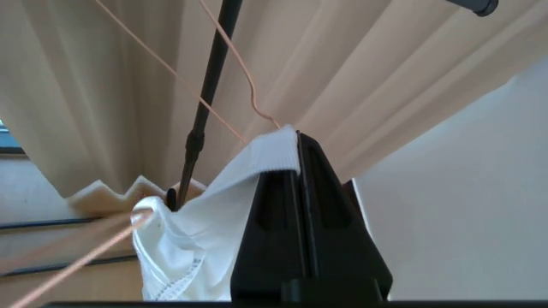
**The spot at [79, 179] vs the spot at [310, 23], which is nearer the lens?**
spot at [310, 23]

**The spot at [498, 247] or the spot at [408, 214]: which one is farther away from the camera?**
spot at [408, 214]

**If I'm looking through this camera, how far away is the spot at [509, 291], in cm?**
77.3

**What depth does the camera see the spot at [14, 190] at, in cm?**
102.8

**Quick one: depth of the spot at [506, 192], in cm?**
79.0

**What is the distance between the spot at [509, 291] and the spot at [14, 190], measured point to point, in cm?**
168.5

